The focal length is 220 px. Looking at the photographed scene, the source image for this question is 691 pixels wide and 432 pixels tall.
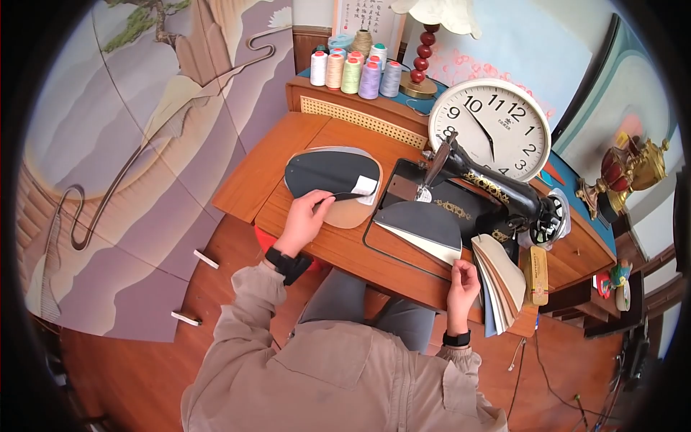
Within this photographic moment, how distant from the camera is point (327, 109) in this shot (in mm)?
641

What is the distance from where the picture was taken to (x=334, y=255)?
17.89 inches

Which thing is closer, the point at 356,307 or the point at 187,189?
the point at 356,307

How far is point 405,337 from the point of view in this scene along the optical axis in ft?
1.908

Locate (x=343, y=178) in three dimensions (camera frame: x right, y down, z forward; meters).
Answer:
(-0.022, -0.102, 0.503)

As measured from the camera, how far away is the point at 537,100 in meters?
0.505

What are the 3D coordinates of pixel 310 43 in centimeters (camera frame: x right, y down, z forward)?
(-20.4, -84.0, 77.6)

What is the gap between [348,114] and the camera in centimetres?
63.2

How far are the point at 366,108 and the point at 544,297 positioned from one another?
0.725m

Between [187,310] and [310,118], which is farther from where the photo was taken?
[187,310]

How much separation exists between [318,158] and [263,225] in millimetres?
207

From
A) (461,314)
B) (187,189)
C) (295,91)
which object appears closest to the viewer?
(461,314)

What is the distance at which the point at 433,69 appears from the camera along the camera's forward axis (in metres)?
0.623

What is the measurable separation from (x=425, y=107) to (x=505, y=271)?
1.627 feet

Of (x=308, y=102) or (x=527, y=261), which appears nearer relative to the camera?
(x=527, y=261)

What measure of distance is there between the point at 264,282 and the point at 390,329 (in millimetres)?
421

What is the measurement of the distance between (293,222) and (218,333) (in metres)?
0.240

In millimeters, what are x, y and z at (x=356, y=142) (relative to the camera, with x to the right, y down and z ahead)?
(9, -224, 599)

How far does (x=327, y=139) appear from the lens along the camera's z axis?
1.954 feet

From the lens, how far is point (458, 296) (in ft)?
1.252

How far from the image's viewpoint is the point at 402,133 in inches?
23.85

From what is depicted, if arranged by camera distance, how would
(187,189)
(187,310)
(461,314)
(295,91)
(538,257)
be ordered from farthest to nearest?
1. (187,310)
2. (187,189)
3. (295,91)
4. (538,257)
5. (461,314)

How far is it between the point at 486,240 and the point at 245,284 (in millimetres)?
515
